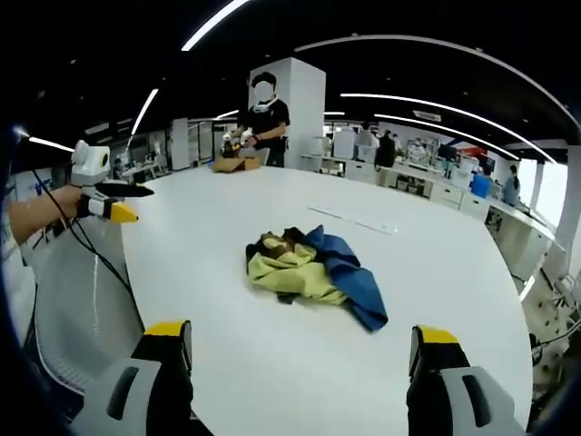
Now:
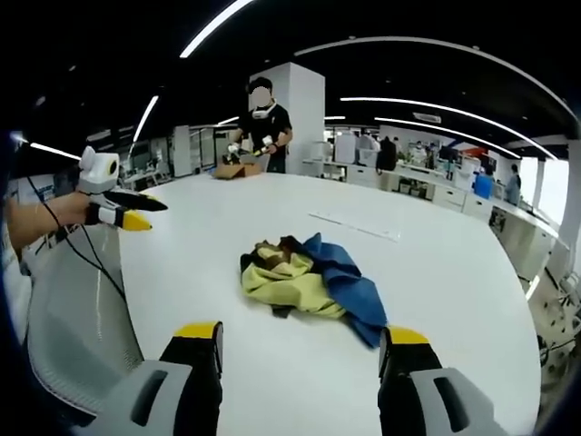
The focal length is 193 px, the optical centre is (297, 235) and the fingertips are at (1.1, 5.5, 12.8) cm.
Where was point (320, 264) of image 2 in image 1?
[322, 254]
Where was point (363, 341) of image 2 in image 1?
[363, 325]
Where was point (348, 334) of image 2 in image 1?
[349, 319]
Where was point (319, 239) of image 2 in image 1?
[321, 231]
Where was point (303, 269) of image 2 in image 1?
[307, 258]
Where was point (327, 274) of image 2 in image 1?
[329, 263]
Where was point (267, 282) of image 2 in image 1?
[273, 270]
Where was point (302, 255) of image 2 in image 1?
[306, 246]
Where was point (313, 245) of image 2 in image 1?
[316, 236]
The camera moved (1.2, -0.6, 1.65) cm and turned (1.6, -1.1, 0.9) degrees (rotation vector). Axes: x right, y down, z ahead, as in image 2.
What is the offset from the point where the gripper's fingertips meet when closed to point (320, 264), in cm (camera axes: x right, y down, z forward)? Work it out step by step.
Same point in image 1: (322, 254)
Lens distortion: small
With the camera's turn undone = (322, 254) rotated by (-1.6, 1.1, -0.9) degrees = (326, 259)
Parallax in x = 326 - 320 = 6 px, too small to triangulate
Depth by eye ~ 29.1 cm
Right of the camera = (x - centre x) * depth / focal length = (320 - 297) * 29.1 / 193 = 3.5 cm
Down from the camera = (y - centre y) * depth / focal length = (264 - 235) * 29.1 / 193 = 4.4 cm
From the fingertips = (right, down, depth) - fingertips = (3.5, 4.4, 29.1) - (1.1, 5.5, 12.8) = (2.4, -1.1, 16.3) cm
Between the fingers? no
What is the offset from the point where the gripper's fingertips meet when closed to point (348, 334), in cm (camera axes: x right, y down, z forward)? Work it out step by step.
Same point in image 1: (349, 319)
Lens distortion: too large to triangulate
Depth by eye ~ 22.1 cm
Right of the camera ~ 6.5 cm
Down from the camera ~ 12.9 cm
From the fingertips = (right, down, depth) - fingertips = (6.5, 12.9, 22.1) - (1.1, 5.5, 12.8) = (5.4, 7.4, 9.3) cm
Between the fingers? no
